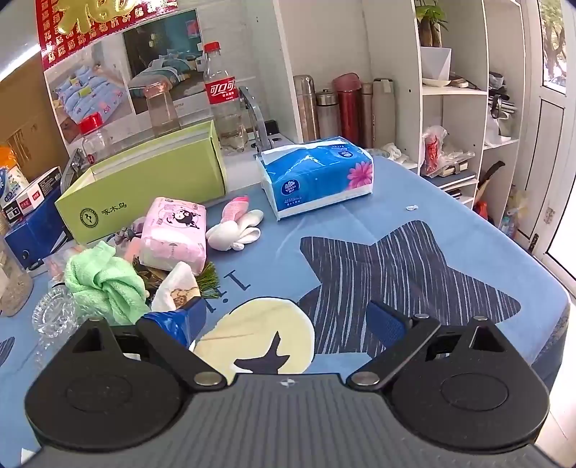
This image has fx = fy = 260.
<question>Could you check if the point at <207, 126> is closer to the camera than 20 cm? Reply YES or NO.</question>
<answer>NO</answer>
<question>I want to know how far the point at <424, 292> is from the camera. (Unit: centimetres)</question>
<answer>Roughly 21.1 cm from the viewpoint.</answer>
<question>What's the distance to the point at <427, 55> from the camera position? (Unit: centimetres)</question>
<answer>The depth is 51.0 cm.</answer>
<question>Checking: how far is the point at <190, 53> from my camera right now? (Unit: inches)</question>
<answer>I'd say 19.1 in.</answer>
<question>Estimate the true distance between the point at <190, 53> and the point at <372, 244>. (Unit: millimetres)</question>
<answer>Around 571 mm, point to point.</answer>
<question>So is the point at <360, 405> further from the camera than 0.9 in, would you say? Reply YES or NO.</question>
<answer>YES</answer>
